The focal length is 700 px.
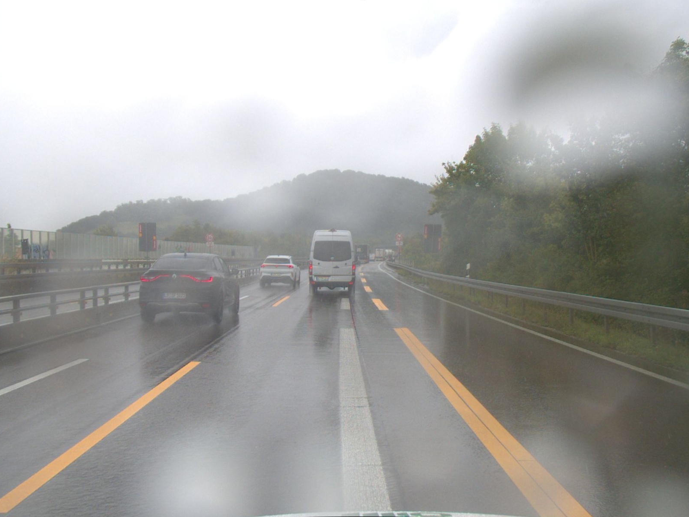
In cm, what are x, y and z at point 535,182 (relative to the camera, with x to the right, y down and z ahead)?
(875, -332, 3165)

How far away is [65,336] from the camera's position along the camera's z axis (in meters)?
13.1

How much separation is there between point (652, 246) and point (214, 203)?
52463 mm

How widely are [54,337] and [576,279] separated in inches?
713

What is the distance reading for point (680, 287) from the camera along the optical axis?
18.2 metres

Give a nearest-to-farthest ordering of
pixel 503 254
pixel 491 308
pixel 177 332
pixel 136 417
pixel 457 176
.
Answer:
1. pixel 136 417
2. pixel 177 332
3. pixel 491 308
4. pixel 503 254
5. pixel 457 176

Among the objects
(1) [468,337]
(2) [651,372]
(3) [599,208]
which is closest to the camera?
(2) [651,372]

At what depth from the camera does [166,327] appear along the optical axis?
574 inches

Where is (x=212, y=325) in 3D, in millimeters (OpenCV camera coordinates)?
(-2816, 1364, 14982)

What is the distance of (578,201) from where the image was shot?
25308mm

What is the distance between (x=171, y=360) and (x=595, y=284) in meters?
14.8

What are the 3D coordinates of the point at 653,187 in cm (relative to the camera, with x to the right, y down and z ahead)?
(857, -187, 1911)

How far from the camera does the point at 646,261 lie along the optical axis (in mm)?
19540

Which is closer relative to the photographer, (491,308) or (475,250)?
(491,308)

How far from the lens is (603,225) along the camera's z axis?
24246mm

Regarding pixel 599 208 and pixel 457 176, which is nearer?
pixel 599 208

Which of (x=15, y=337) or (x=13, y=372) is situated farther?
(x=15, y=337)

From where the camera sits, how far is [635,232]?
22.9 meters

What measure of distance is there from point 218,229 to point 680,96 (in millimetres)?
53550

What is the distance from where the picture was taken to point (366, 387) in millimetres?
8147

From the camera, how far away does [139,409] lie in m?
6.98

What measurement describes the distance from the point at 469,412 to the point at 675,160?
14367mm

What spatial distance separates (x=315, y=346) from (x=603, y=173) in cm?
1276
